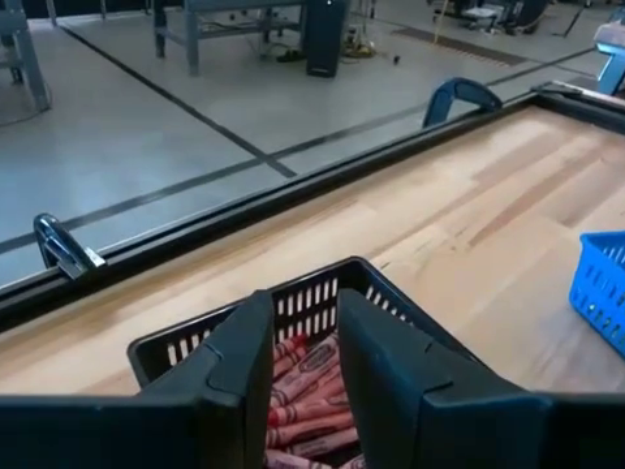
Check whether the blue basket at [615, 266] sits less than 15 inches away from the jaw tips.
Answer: yes
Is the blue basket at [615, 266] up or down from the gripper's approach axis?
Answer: down
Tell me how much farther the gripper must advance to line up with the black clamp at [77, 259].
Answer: 6.8 inches
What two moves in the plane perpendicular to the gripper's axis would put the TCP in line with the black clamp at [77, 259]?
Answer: left 5.7 inches, down 2.3 inches
